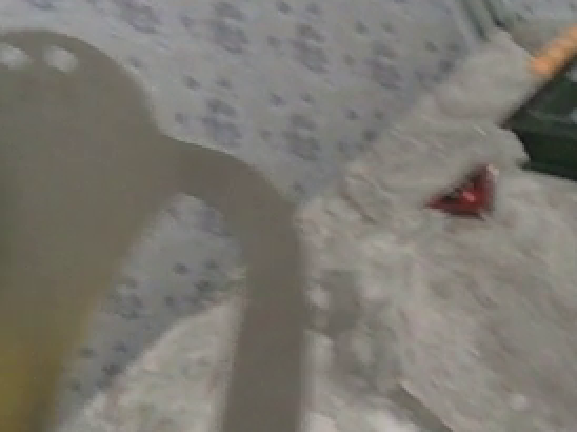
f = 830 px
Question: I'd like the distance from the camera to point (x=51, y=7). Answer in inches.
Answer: 27.5 in.

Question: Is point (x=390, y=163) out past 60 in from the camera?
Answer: No.

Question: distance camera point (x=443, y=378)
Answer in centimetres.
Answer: 49.0 cm.

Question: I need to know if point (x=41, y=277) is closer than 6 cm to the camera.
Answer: No.

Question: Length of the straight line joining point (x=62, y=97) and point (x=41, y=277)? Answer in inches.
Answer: 1.3 in.

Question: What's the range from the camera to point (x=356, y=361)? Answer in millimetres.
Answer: 551 mm.

